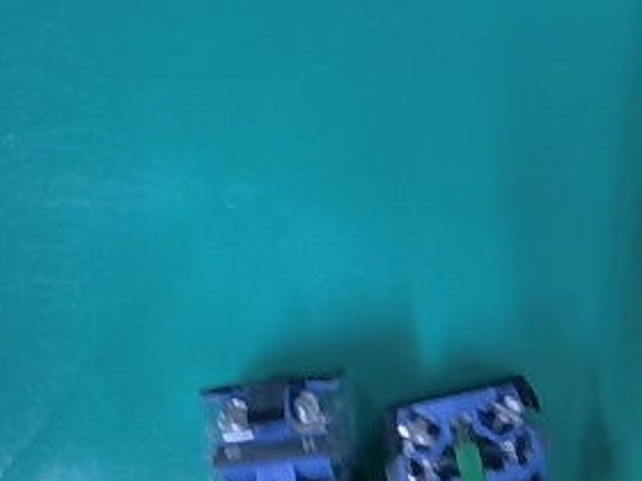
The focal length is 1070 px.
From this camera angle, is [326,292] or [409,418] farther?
[326,292]

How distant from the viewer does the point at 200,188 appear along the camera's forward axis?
29.0 cm

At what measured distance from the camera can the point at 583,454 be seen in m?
0.269

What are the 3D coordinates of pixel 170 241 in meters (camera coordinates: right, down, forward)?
(-0.040, 0.001, 0.290)

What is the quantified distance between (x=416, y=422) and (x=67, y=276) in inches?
4.18

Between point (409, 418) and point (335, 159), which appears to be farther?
point (335, 159)

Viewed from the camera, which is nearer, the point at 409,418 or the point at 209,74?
the point at 409,418

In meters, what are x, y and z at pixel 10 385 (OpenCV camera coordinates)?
(-0.085, 0.040, 0.295)

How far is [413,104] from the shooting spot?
11.10 inches

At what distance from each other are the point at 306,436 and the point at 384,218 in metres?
0.063

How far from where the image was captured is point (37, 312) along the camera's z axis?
29.5 centimetres

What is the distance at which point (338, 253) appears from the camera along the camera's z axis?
284mm

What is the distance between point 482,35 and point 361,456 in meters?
0.115

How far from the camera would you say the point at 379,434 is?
11.00 inches

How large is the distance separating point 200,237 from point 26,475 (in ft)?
0.269

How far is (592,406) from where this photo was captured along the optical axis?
0.884 ft

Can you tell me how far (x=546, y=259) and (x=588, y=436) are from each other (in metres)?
0.047

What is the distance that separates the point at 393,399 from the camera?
28.0cm

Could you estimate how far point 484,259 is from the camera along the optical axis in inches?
10.93

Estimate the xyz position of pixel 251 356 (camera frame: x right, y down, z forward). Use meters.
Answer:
(-0.019, 0.031, 0.287)

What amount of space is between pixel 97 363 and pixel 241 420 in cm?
5.6
